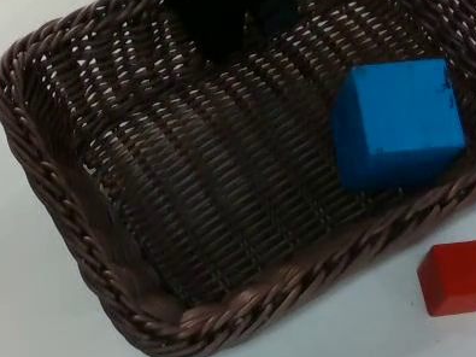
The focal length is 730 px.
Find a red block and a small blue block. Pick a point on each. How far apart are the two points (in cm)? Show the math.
Red block: at (457, 273), depth ~ 37.5 cm
Small blue block: at (398, 133), depth ~ 37.1 cm
Difference across the image ~ 7.7 cm
Depth difference = 37.5 - 37.1 = 0.4 cm
Distance = sqrt(difference across the image**2 + depth difference**2) = sqrt(7.7**2 + 0.4**2) = 7.7 cm
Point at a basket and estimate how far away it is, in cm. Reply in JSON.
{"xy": [181, 170], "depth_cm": 42.6}
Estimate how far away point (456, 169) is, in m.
0.408
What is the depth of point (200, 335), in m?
0.320
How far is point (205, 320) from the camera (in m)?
0.327
